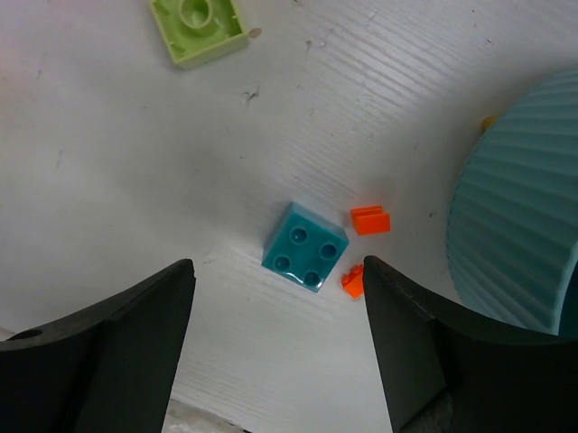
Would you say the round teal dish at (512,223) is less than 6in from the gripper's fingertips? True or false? True
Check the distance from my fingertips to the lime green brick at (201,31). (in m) From the fingertips, the distance to the lime green brick at (201,31) comes to 0.10m.
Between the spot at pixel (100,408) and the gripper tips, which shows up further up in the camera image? In the camera image, the gripper tips appear further up.
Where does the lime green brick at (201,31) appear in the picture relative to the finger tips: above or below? The lime green brick at (201,31) appears above the finger tips in the picture.
